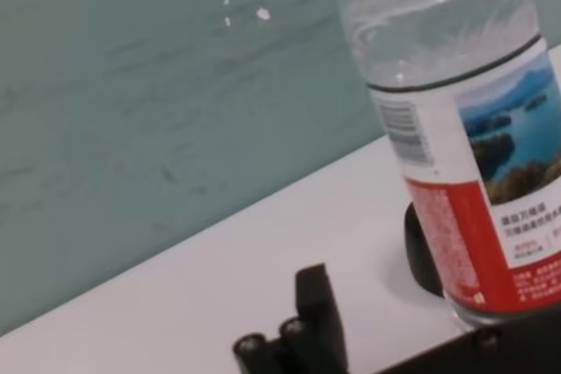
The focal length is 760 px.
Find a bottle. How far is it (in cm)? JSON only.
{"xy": [436, 6], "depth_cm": 23.8}
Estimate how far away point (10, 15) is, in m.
0.472
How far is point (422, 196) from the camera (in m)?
0.272
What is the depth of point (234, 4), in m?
0.528
